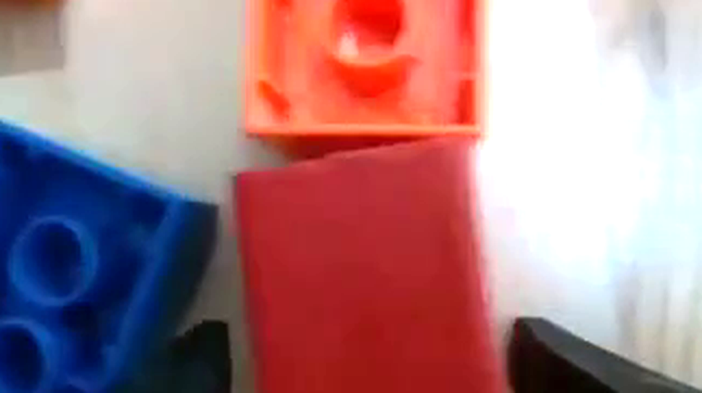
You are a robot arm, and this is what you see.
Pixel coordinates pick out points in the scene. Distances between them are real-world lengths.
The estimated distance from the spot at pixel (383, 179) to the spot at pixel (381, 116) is 1.4cm.
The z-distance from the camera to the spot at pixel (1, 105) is 11.8cm.
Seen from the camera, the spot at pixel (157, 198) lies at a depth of 9.5cm.
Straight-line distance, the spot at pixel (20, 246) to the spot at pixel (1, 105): 3.6cm.
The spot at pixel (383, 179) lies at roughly 8.1cm from the camera.
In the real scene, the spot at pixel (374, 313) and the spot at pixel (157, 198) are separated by 3.5cm, point to point.
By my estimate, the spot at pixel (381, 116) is 9.2cm from the camera.
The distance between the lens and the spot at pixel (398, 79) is 9.0cm.
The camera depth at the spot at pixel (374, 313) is 8.0cm.
